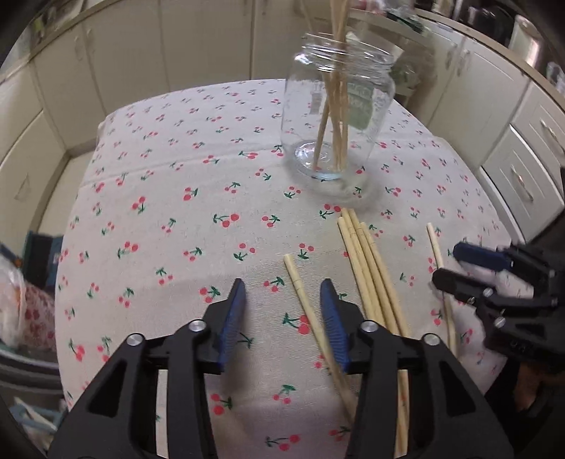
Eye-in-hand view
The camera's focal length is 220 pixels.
Query: If you measured from the camera, would the table at pixel (159, 198) or the surface at (154, 325) be closer?
Result: the surface at (154, 325)
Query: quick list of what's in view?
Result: table with cherry-print cloth, wooden sticks, glass jar, black grippers, cabinets
Query: between the surface at (338, 236) and the surface at (132, 289) which is further from camera
Result: the surface at (338, 236)
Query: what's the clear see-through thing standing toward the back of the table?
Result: It's a glass jar.
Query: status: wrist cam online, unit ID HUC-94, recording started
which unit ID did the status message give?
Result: HUC-94
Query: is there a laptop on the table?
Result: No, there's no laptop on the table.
